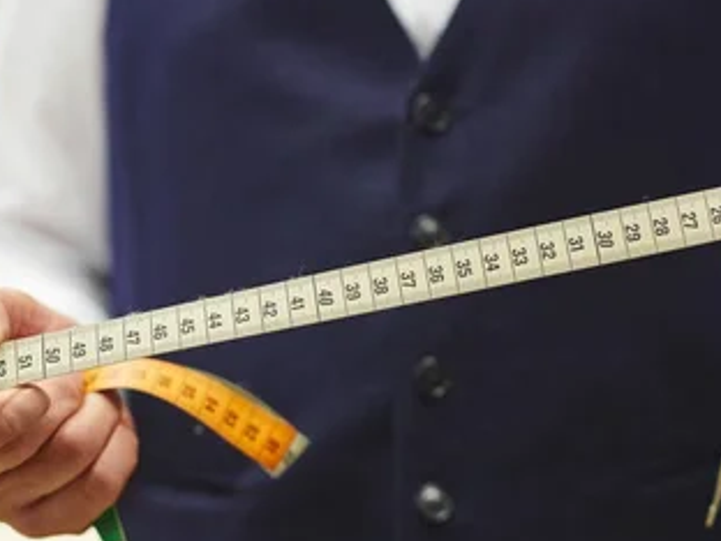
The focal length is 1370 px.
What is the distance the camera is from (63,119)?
85 centimetres

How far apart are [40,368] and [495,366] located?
24 cm

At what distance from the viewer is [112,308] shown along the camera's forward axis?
0.88 meters

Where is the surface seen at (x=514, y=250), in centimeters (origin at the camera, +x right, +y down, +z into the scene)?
(7, -1, 61)

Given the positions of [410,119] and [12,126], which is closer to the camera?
[410,119]

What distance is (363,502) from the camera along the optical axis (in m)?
0.75

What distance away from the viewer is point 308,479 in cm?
75

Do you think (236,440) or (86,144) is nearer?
(236,440)

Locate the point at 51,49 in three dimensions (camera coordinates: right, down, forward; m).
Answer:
(-0.18, -0.13, 0.83)

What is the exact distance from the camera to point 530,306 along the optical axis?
0.73 meters

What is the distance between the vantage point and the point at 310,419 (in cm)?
74

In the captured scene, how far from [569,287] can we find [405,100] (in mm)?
133

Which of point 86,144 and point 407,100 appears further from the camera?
point 86,144

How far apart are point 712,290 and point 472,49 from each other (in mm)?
187

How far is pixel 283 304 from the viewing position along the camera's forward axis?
63cm

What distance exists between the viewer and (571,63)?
72 cm

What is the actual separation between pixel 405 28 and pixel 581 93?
3.9 inches

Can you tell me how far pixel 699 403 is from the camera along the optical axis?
751mm

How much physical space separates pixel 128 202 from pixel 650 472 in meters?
0.33

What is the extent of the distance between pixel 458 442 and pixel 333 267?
0.38 ft

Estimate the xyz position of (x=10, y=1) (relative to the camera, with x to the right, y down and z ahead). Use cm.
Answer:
(-21, -16, 85)
